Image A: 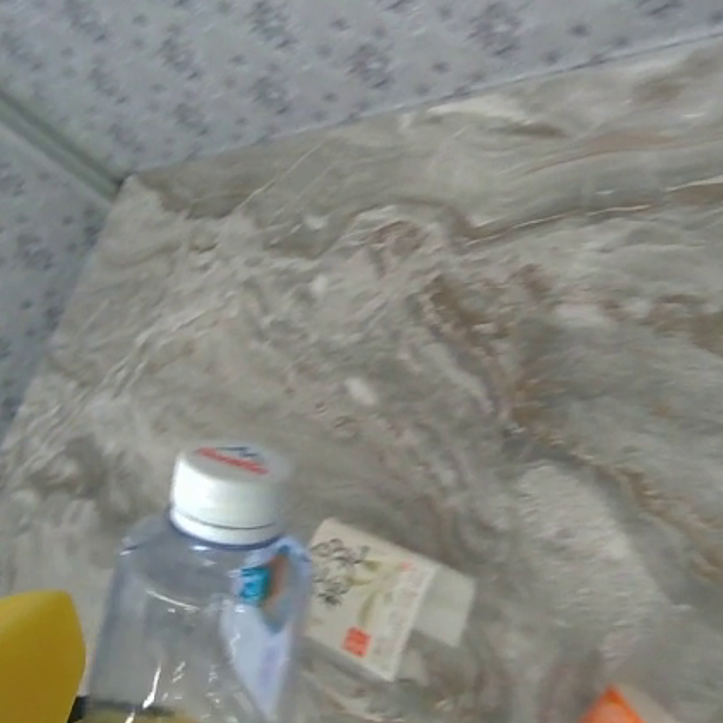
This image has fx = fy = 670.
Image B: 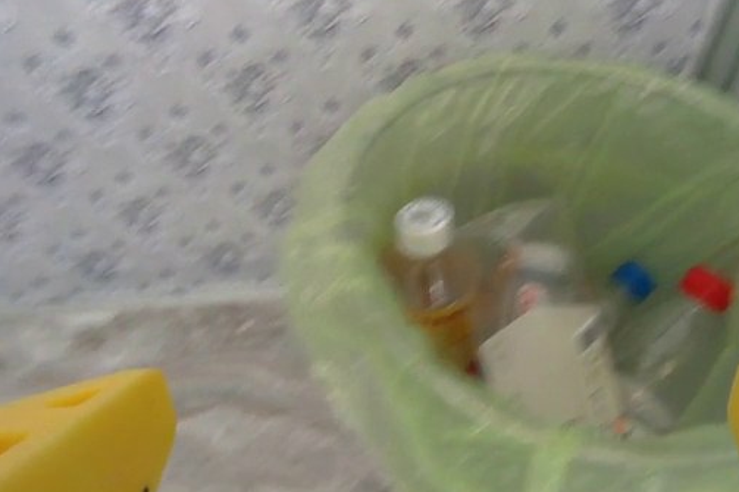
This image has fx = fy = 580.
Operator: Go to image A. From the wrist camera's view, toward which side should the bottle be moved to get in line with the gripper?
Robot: Right
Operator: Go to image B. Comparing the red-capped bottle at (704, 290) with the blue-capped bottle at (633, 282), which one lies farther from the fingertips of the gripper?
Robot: The blue-capped bottle
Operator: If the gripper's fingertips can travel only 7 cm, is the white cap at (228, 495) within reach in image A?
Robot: No
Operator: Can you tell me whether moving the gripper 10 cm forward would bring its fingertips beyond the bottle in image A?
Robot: Yes
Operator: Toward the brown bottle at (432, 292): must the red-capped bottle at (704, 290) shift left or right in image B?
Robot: Left
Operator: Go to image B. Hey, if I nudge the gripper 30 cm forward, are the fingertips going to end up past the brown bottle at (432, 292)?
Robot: Yes
